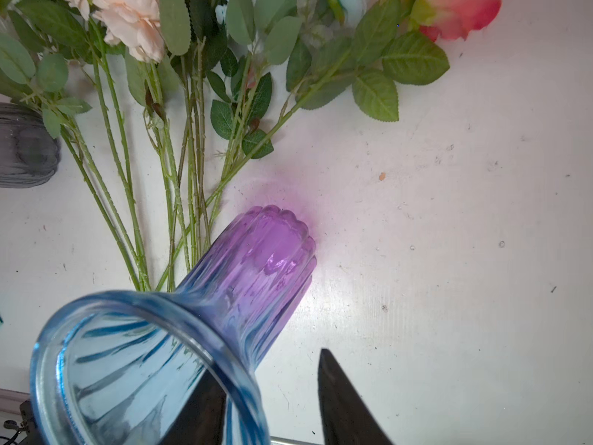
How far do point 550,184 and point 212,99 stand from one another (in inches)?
13.27

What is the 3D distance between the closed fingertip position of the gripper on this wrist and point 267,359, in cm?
26.1

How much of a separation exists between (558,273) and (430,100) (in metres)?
0.19

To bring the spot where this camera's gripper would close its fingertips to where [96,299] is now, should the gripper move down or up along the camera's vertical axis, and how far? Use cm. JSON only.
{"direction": "up", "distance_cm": 2.6}

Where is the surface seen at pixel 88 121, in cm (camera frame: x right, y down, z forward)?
(-27.9, -12.6, 30.1)

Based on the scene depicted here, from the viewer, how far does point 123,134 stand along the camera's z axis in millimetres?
285

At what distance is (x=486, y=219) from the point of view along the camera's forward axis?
0.862ft

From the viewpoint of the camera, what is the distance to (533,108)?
0.24m

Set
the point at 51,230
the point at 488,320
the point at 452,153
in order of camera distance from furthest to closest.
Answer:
the point at 51,230, the point at 488,320, the point at 452,153

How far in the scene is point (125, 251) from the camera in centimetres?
32.6

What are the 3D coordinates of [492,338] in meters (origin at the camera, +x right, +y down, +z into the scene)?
(0.199, 0.112, 0.282)

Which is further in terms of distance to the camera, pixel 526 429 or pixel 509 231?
pixel 526 429

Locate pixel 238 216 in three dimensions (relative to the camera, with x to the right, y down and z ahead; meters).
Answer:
(-0.072, -0.006, 0.292)

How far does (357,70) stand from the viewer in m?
0.23

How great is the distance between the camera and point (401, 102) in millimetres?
253

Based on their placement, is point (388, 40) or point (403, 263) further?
point (403, 263)

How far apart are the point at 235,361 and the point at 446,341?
0.29 meters

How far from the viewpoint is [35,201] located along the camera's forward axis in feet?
1.10

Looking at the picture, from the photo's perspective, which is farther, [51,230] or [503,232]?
[51,230]

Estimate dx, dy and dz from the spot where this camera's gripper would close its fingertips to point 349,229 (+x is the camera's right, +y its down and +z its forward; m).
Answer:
(0.068, -0.043, 0.188)

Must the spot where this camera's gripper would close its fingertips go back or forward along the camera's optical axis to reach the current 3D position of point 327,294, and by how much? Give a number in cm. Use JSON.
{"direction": "forward", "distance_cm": 20.5}

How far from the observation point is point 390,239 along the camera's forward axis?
0.28 meters

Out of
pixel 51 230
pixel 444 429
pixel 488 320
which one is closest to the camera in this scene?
pixel 488 320

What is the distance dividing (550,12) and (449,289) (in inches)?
9.29

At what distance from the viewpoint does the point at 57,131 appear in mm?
263

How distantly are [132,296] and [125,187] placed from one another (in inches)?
10.77

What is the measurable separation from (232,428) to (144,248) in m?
0.32
